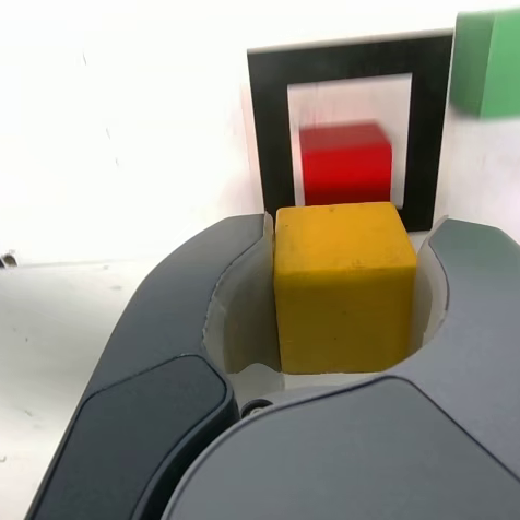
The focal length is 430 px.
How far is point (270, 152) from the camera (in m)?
0.229
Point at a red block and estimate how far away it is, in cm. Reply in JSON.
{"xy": [345, 158], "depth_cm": 18.5}
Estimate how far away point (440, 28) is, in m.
0.197
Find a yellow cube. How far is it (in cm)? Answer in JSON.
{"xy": [367, 317], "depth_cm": 11.8}
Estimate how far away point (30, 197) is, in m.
0.244
